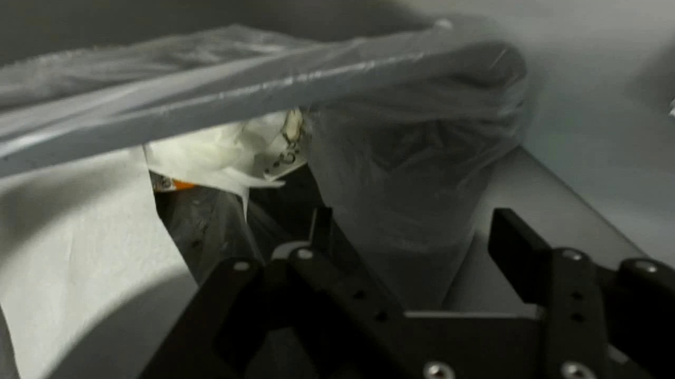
> whats closer to the camera the spot at (185,68) or the spot at (218,328)
1: the spot at (218,328) 2: the spot at (185,68)
1
> whats closer to the camera the spot at (171,41) or the spot at (88,142)
1: the spot at (171,41) 2: the spot at (88,142)
2
> whats closer to the camera the spot at (626,21) or the spot at (67,340)
1: the spot at (67,340) 2: the spot at (626,21)
2
> I need the actual distance from the spot at (218,328) to the spot at (185,68), not the on-screen one.
1: 7 cm 2: 13 cm
2
> What depth would a depth sensor at the camera report for the spot at (631,149)?
1: 22 cm 2: 36 cm 3: 13 cm
1
